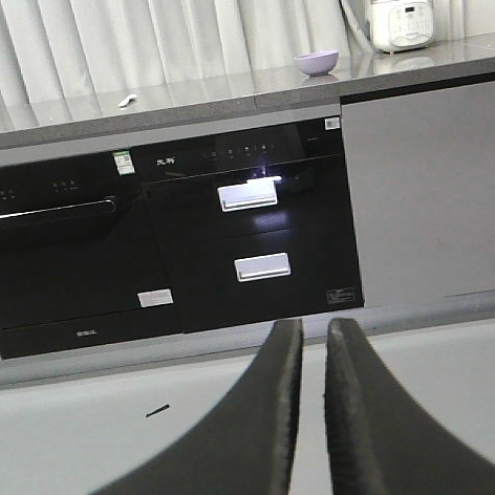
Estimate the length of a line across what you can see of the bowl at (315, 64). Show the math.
Actual size ≈ 10.9 cm
Edges: (299, 67), (336, 61)
Size in pixels = √((336 − 299)² + (67 − 61)²) = 37 px
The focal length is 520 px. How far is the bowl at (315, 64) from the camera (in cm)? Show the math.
Depth = focal length × actual size ÷ size in pixels = 520 × 10.9 ÷ 37 = 153.2 cm
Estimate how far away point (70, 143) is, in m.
1.415
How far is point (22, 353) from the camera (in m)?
1.676
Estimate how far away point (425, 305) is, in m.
1.673
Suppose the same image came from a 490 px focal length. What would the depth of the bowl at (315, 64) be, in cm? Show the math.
Depth = focal length × actual size ÷ size in pixels = 490 × 10.9 ÷ 37 = 144.4 cm
